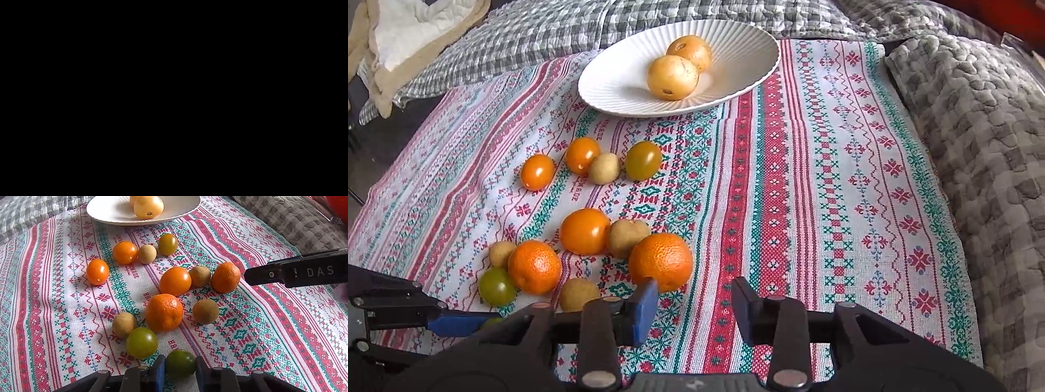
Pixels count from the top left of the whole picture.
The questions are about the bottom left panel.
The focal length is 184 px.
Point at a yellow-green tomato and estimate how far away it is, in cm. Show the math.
Position in the image: (141, 342)
Edges: (134, 357), (150, 329)
Size in pixels = √((150 − 134)² + (357 − 329)²) = 32 px
Real size ≈ 2.9 cm
Distance from the camera = focal length × real size ÷ size in pixels = 184 × 2.9 ÷ 32 = 16.7 cm
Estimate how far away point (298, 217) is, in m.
0.287
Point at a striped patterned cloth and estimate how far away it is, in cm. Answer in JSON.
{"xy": [271, 326], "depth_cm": 19.5}
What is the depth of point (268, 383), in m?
0.083
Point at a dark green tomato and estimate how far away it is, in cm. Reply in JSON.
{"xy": [181, 364], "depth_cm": 14.3}
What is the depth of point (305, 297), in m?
0.226
